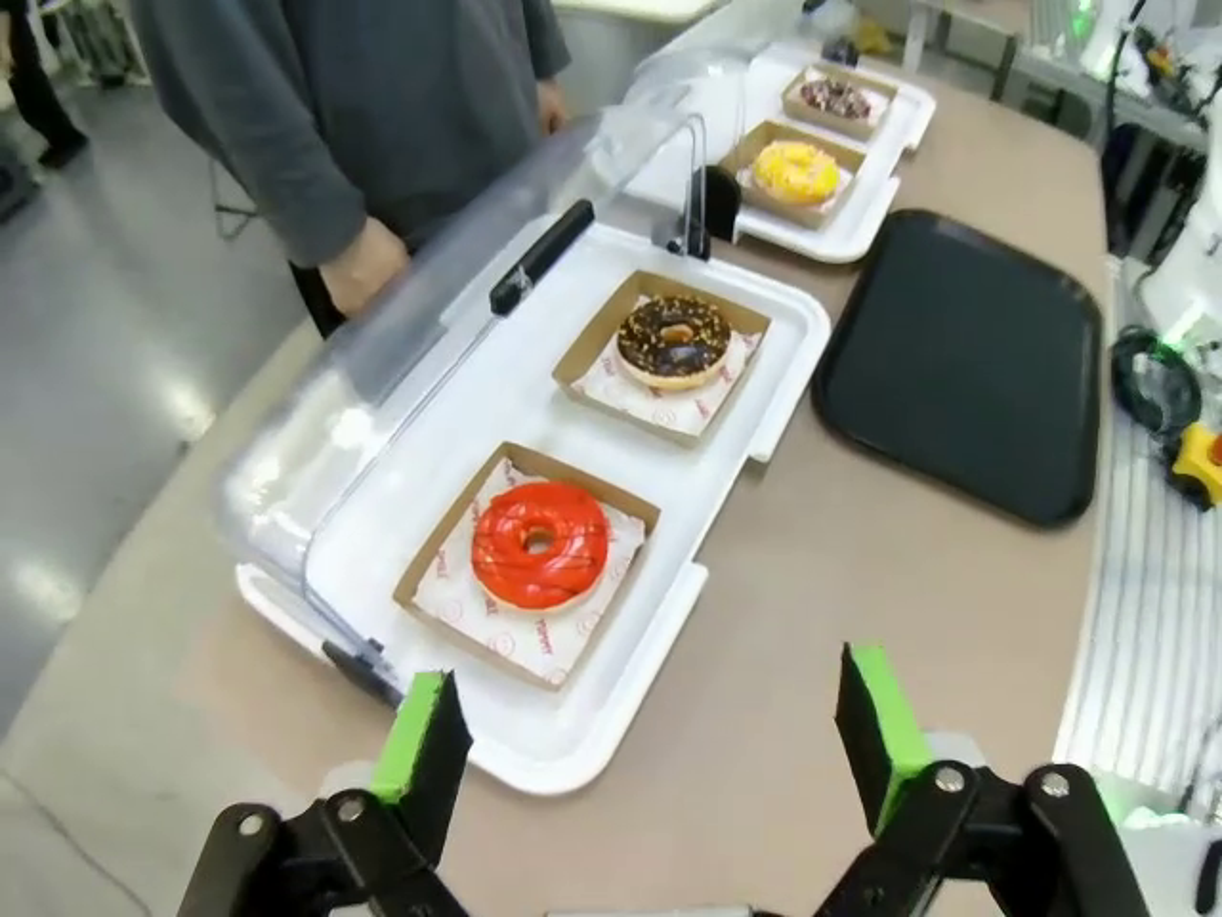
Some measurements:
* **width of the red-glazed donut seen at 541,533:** 8.9 centimetres
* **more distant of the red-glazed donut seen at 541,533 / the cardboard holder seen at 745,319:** the cardboard holder
